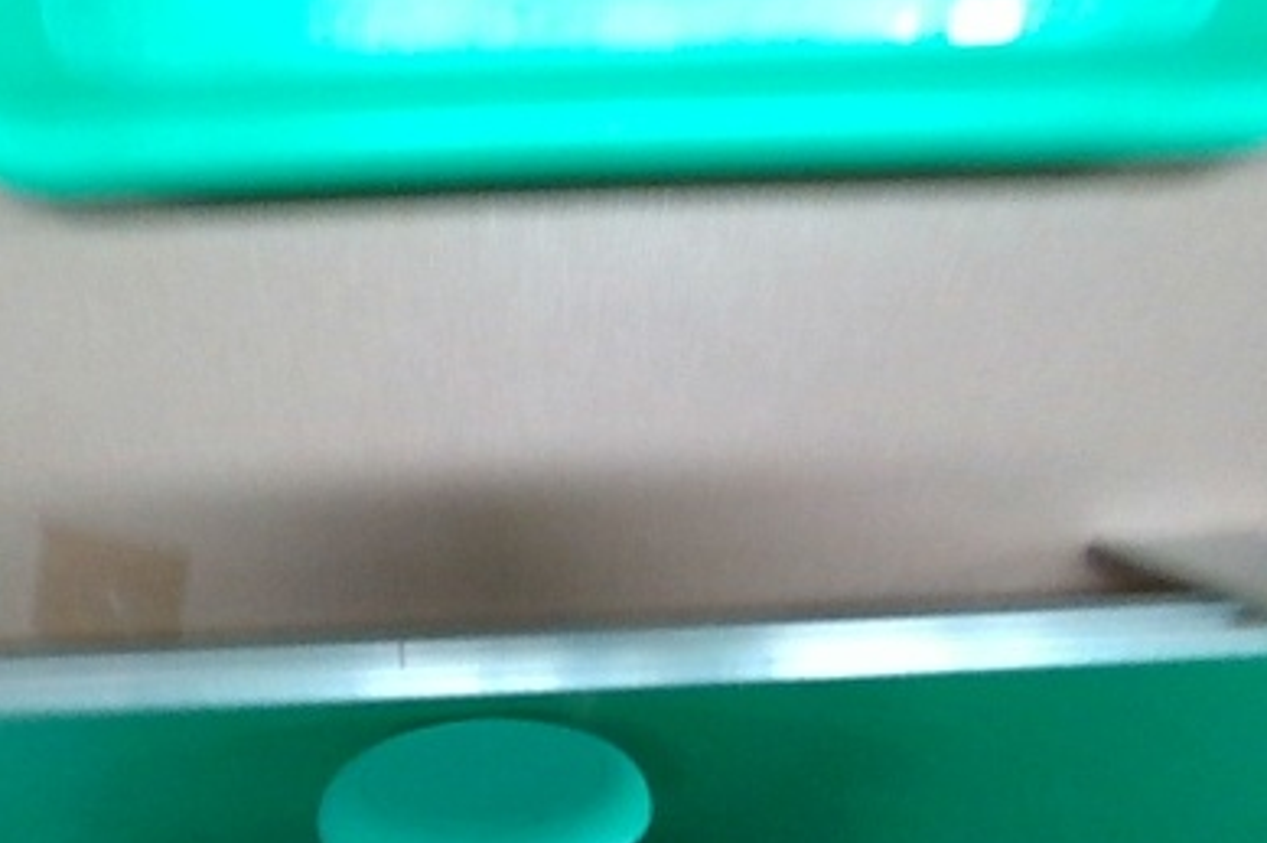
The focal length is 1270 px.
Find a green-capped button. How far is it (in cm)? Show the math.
Pixel: (480, 808)
Opposite edges: (320, 810), (649, 810)
Size in pixels = 649 - 320 = 329 px
Real size ≈ 3.9 cm
Distance = focal length × real size / size in pixels = 1270 × 3.9 / 329 = 15.1 cm
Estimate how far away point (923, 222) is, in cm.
23.0
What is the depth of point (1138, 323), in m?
0.232
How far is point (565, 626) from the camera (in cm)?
24.6
